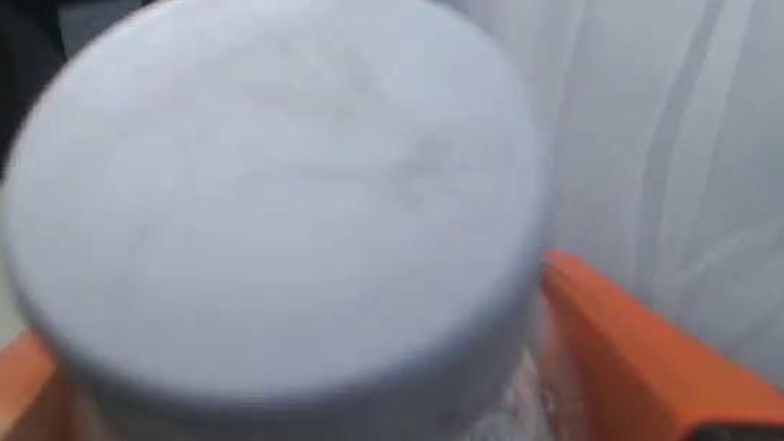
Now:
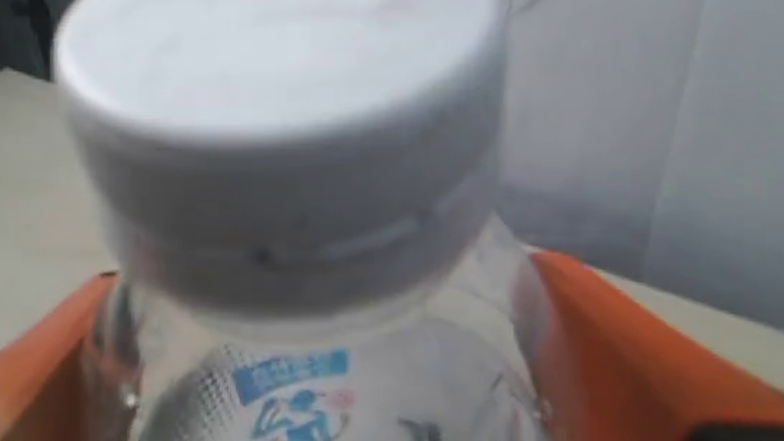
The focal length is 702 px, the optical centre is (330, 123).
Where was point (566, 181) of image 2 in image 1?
out of view
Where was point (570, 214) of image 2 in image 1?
out of view
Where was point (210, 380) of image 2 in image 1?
out of view
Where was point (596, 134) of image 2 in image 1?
out of view
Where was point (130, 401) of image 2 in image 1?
moved
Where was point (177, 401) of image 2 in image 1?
out of view
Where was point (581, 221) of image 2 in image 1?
out of view
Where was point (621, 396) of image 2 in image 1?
on the gripper
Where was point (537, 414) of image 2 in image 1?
moved
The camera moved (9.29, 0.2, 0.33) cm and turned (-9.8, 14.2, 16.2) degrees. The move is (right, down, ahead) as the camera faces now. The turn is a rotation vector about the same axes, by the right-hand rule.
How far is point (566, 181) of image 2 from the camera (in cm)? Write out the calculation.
Same point in image 1: out of view, so can't triangulate
Estimated depth ≈ 61.0 cm
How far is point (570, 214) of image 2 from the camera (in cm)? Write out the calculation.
Same point in image 1: out of view, so can't triangulate
Estimated depth ≈ 62.4 cm
